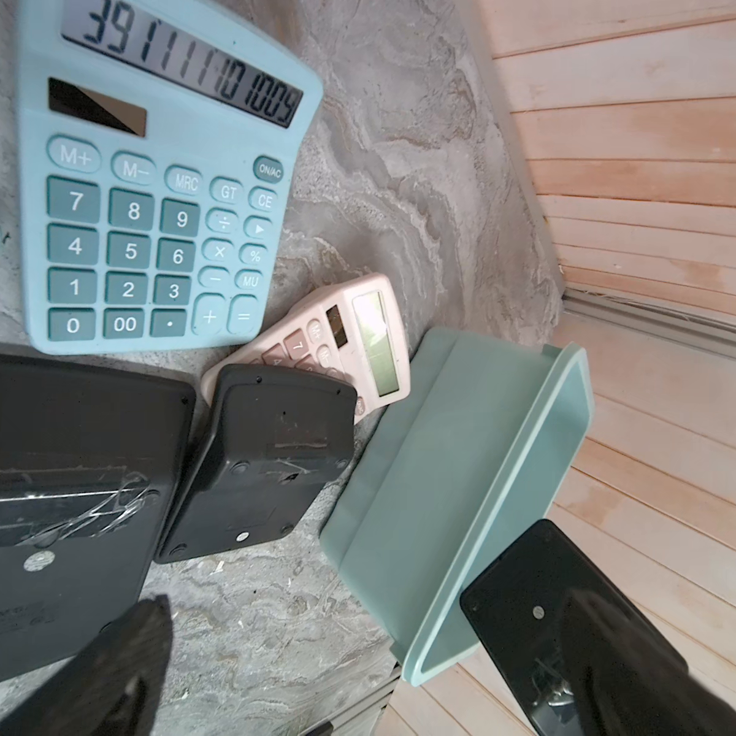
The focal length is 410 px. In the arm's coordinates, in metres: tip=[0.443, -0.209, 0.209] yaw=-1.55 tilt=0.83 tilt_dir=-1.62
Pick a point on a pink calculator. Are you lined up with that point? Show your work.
Pink calculator: at (340, 333)
Going straight down, the gripper lands at: (88, 352)
Gap right in the image ≈ 0.143 m
Gap up in the image ≈ -0.029 m, after correcting for the viewing angle (in raw pixels, the point is above the landing spot)
Image right, in the arm's axes = (cos(yaw), sin(yaw)) = (cos(-1.55), sin(-1.55)) = (0.021, -1.000)
Image up, in the arm's axes = (-sin(yaw), cos(yaw)) = (1.000, 0.021)
Move = gap right × image right + gap up × image up = 0.143 × (0.021, -1.000) + (-0.029) × (1.000, 0.021) = (-0.026, -0.144) m
Target = tip + move = (0.443, -0.209) + (-0.026, -0.144) = (0.417, -0.353) m
Distance to move = √((-0.026)² + (-0.144)²) = 0.146 m
Lined up (within 0.02 m)? 0.146 ≥ 0.02, so no
